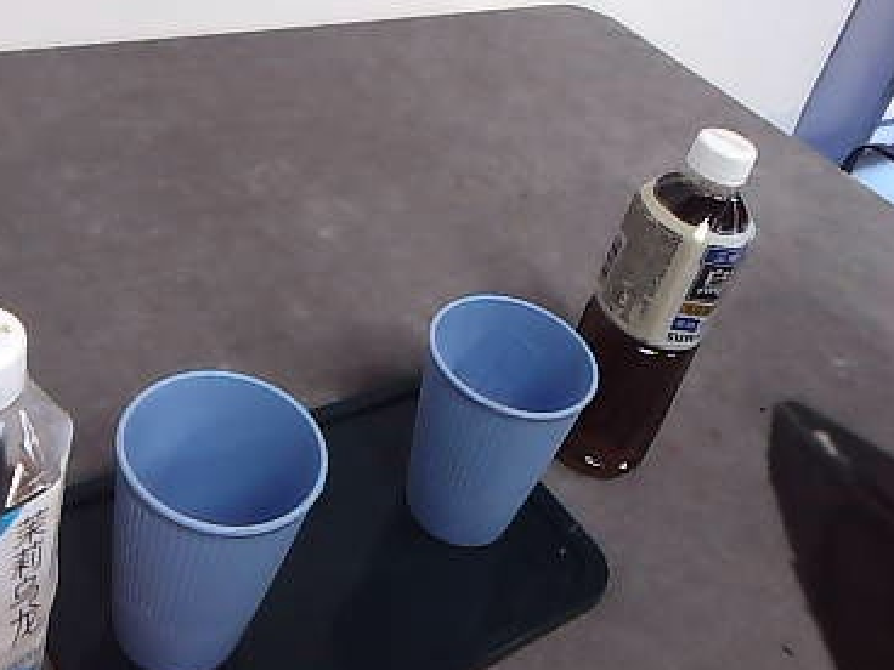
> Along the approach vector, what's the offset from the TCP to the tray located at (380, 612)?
12.0 in
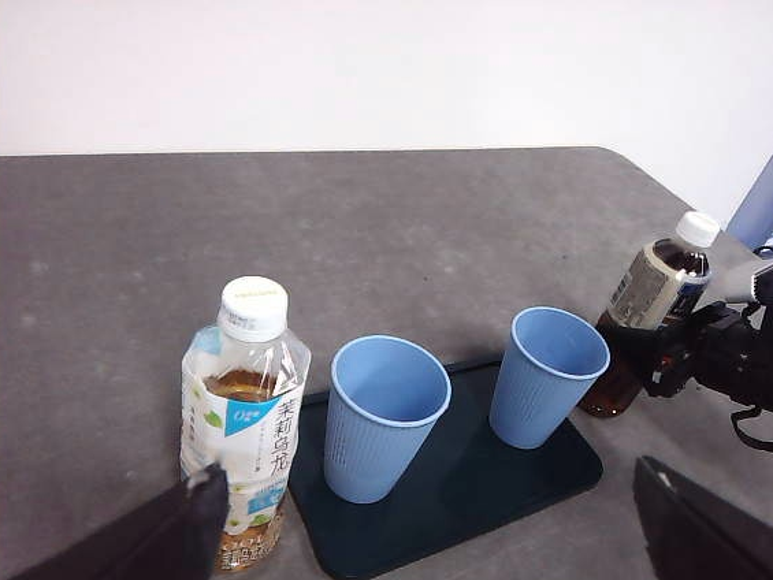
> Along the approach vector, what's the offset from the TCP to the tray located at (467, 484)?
12.7 in
